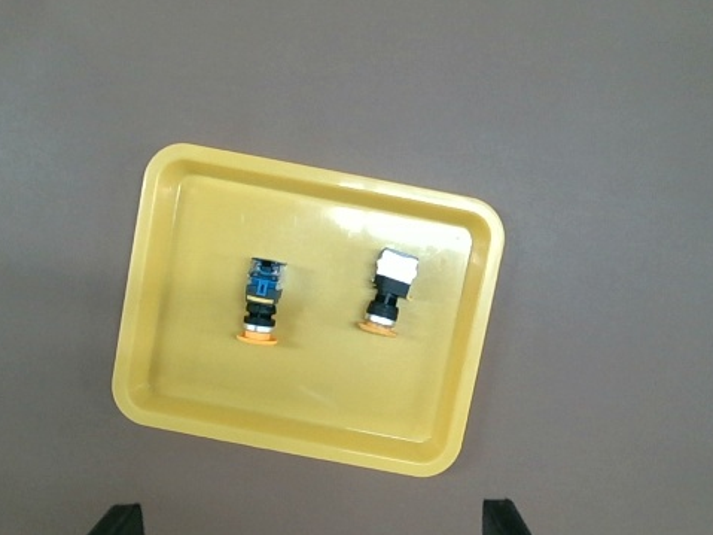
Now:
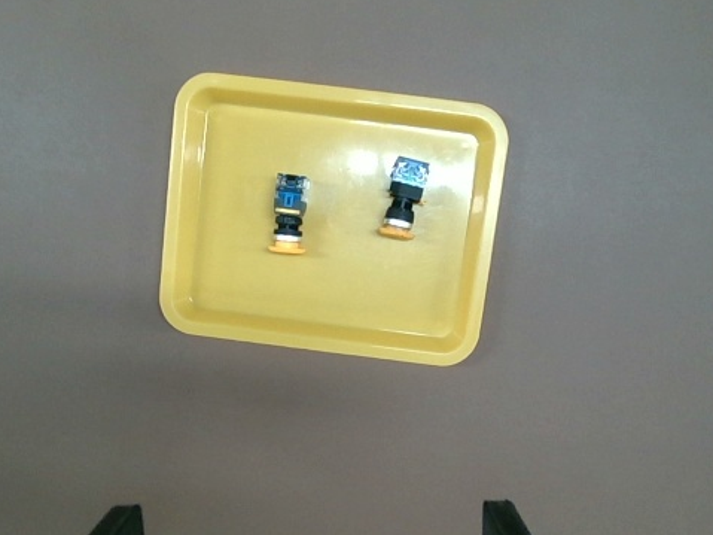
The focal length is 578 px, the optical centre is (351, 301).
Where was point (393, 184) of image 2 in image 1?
[378, 277]
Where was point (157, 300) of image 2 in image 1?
[109, 386]
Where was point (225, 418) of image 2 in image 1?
[176, 516]
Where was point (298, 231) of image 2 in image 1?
[271, 321]
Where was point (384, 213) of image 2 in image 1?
[366, 307]
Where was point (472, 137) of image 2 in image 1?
[465, 232]
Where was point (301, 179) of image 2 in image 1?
[277, 265]
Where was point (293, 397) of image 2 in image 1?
[254, 498]
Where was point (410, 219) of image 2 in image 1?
[393, 316]
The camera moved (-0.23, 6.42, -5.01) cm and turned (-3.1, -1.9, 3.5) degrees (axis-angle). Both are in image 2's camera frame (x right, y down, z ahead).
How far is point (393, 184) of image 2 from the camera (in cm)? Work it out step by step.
Same point in image 1: (378, 277)
Lens distortion: small
With the camera's turn undone = (378, 277) rotated by (3.1, 1.9, -3.5) degrees = (395, 243)
Parallax in y = 243 - 184 = 59 px
Pixels from centre = 243 - 301 = -58 px
Depth = (focal length * move down - pixels from centre * move ahead) / parallax = (578 * 6.42 - (-58) * (-5.01)) / 59 = (3710.76 - 290.58) / 59 = 3420.18 / 59 = 58.0 cm
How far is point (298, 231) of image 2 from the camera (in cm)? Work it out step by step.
Same point in image 1: (271, 321)
Lens distortion: small
With the camera's turn undone = (271, 321) rotated by (3.1, 1.9, -3.5) degrees = (291, 294)
Parallax in y = 294 - 231 = 63 px
Pixels from centre = 294 - 301 = -7 px
Depth = (focal length * move down - pixels from centre * move ahead) / parallax = (578 * 6.42 - (-7) * (-5.01)) / 63 = (3710.76 - 35.07) / 63 = 3675.69 / 63 = 58.3 cm
